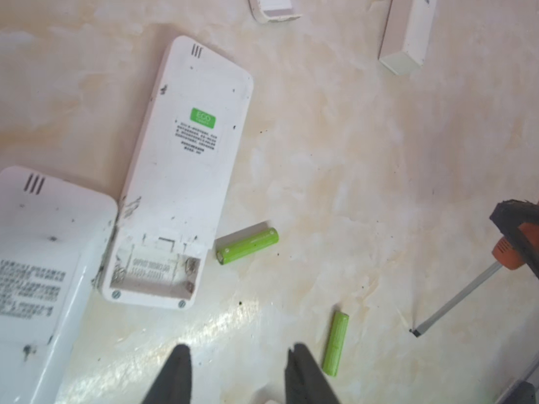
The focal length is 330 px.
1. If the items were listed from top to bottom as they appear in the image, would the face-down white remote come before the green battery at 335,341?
yes
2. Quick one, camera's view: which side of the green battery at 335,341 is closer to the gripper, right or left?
left
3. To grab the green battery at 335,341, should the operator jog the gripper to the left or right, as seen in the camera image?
right
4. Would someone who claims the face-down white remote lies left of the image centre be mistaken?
no
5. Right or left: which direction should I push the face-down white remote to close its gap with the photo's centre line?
right
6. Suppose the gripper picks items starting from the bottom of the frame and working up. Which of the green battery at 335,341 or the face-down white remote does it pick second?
the face-down white remote
